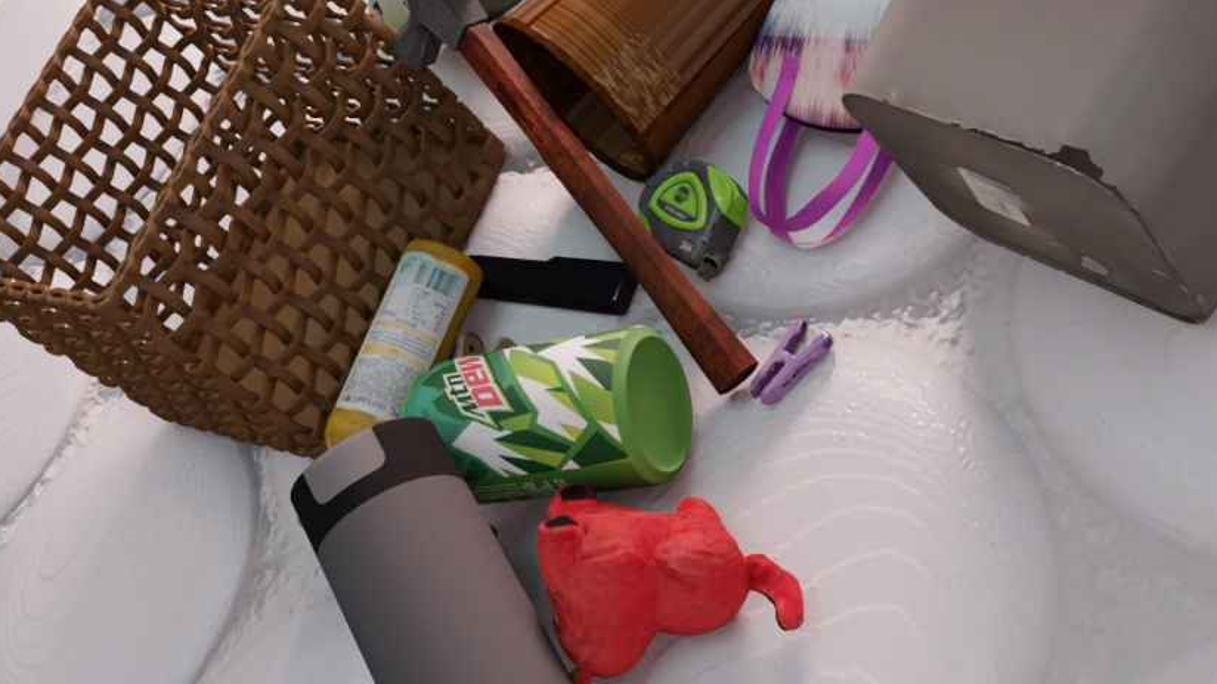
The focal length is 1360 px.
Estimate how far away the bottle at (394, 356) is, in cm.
81.7
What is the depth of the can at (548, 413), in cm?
73.1
